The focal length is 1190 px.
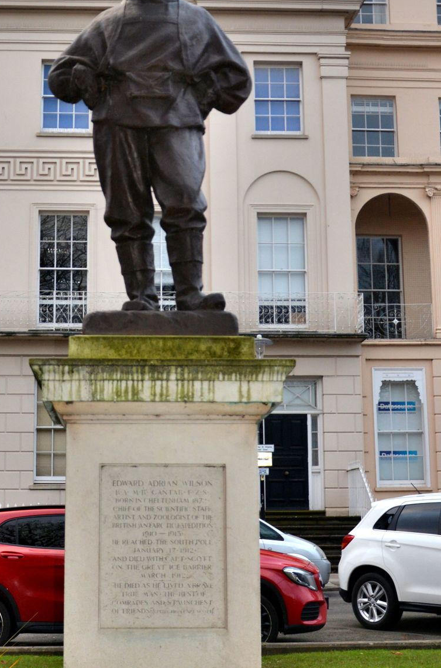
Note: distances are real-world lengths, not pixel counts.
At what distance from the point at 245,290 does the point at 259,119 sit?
4.12 metres

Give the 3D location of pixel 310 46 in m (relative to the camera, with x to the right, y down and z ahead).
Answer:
(2.15, -6.84, 28.08)

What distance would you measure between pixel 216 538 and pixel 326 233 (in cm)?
2184

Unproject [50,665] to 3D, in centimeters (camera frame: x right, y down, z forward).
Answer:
(-141, 274, 995)

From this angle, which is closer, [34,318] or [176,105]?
[176,105]

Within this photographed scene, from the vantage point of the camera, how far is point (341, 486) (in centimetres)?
2678

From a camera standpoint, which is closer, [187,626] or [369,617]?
[187,626]

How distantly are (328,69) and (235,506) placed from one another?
2312 centimetres

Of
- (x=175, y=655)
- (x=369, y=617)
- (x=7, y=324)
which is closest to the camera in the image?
(x=175, y=655)

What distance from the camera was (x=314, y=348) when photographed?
2697cm

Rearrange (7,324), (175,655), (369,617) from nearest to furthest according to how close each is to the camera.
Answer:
(175,655) < (369,617) < (7,324)

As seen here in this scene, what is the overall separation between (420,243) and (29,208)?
10.1m

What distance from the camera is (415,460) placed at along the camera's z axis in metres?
28.5

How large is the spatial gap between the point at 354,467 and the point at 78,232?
8201 mm

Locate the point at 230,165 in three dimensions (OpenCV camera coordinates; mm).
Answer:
(224, -3924, 27523)

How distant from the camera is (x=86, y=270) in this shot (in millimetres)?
27177

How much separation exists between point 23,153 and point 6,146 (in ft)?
1.42

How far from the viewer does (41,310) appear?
26835mm

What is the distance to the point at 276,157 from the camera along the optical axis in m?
27.7

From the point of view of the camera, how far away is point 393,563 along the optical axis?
14.5 m

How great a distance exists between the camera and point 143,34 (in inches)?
267

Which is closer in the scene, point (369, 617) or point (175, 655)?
point (175, 655)

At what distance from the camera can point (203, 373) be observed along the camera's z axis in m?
6.09
